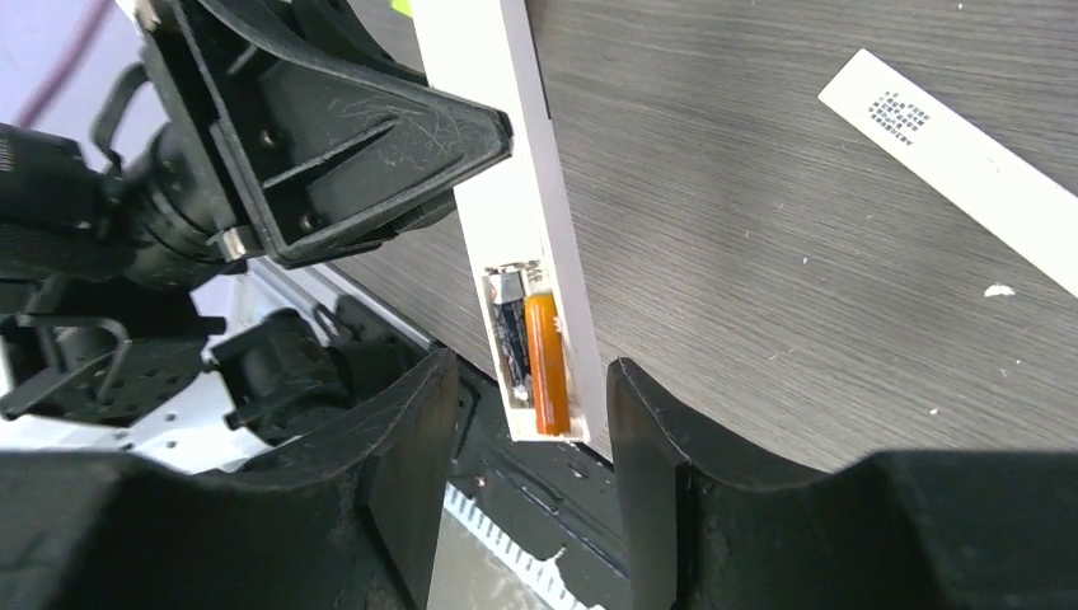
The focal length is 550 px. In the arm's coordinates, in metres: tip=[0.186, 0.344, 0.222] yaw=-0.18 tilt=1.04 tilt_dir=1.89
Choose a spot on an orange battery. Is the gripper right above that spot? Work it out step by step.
Orange battery: at (540, 310)
Going straight down, the gripper lands at: (570, 362)
Offset right in the image ~ -0.006 m
Offset up in the image ~ 0.016 m
Image right, in the arm's axes = (cos(yaw), sin(yaw)) = (cos(-0.18), sin(-0.18)) = (0.984, -0.179)
Image up, in the arm's axes = (-sin(yaw), cos(yaw)) = (0.179, 0.984)
Move = offset right * image right + offset up * image up = -0.006 * (0.984, -0.179) + 0.016 * (0.179, 0.984) = (-0.003, 0.017) m
Target = tip + move = (0.186, 0.344) + (-0.003, 0.017) = (0.183, 0.361) m
Length of the move = sqrt((-0.003)**2 + 0.017**2) = 0.017 m
Lined up (within 0.02 m)? 0.017 < 0.02, so yes
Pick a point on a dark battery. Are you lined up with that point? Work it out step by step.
Dark battery: at (506, 282)
Going straight down, the gripper lands at: (570, 362)
Offset right in the image ~ -0.018 m
Offset up in the image ~ 0.024 m
Image right, in the arm's axes = (cos(yaw), sin(yaw)) = (cos(-0.18), sin(-0.18)) = (0.984, -0.179)
Image up, in the arm's axes = (-sin(yaw), cos(yaw)) = (0.179, 0.984)
Move = offset right * image right + offset up * image up = -0.018 * (0.984, -0.179) + 0.024 * (0.179, 0.984) = (-0.013, 0.027) m
Target = tip + move = (0.186, 0.344) + (-0.013, 0.027) = (0.173, 0.371) m
Length of the move = sqrt((-0.013)**2 + 0.027**2) = 0.030 m
Lined up (within 0.02 m)? 0.030 >= 0.02, so no
